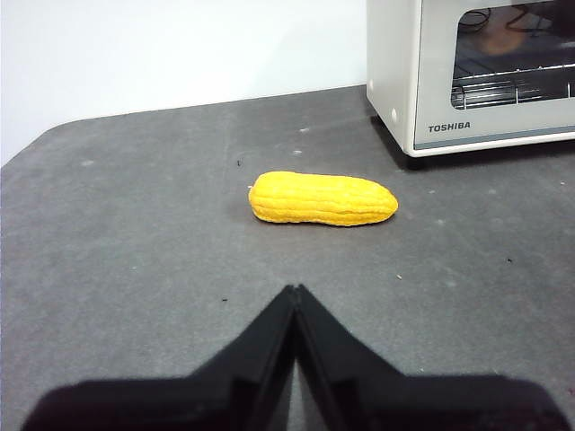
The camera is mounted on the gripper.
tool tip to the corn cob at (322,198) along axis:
23.7 cm
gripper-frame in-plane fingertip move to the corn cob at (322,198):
2.4 cm right, 4.1 cm down
